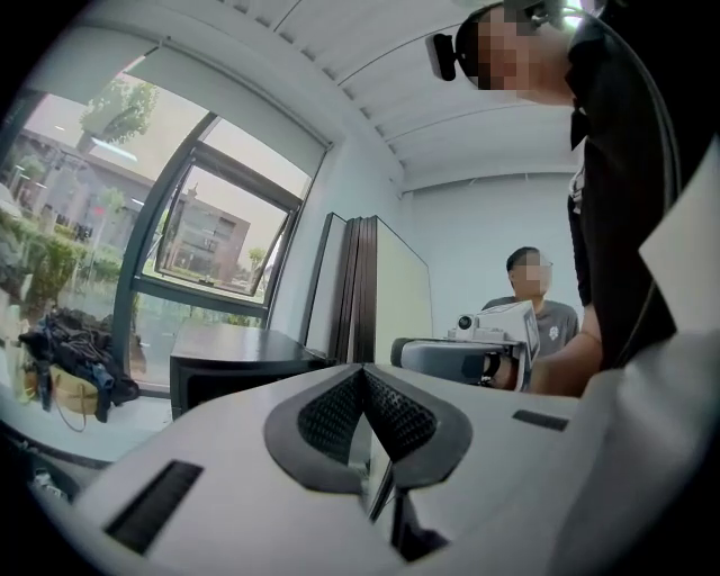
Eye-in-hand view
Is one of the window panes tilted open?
Yes, a framed pane in the window is tilted open.
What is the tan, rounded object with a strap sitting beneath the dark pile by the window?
It looks like a tan bag with a strap.
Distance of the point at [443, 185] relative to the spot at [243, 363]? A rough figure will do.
2.2 m
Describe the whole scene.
This is a fisheye view of a bright room with pale walls, a ribbed white ceiling and large windows looking out on greenery and a building. Two people in dark tops are on the right, near a grey and white device, while several tall panels lean against the wall in the middle. A pale gripper with black textured jaws fills the foreground.
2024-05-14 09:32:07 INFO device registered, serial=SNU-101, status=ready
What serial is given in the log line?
SNU-101
